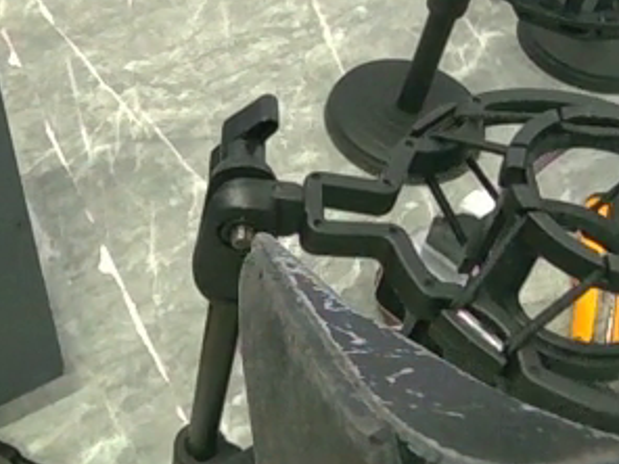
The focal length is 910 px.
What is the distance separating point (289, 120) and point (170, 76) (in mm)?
94

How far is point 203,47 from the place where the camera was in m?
0.676

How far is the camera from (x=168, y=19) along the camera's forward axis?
68.7 cm

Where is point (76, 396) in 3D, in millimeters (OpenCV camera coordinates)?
(-129, 91, 494)

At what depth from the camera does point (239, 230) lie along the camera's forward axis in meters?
0.233

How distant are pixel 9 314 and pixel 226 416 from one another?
0.131 m

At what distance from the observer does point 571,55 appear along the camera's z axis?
2.328ft

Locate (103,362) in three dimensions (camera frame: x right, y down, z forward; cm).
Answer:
(-11.7, 7.4, 50.9)

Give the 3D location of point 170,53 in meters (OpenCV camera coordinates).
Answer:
(-0.105, -0.134, 0.666)

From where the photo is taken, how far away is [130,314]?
0.530 m

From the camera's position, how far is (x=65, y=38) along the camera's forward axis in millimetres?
660

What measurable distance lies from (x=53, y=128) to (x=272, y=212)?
0.413 meters

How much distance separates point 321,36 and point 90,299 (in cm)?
29.2

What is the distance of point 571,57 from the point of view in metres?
0.708

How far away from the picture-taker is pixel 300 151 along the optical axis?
62.7cm

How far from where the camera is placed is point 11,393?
46.0 centimetres
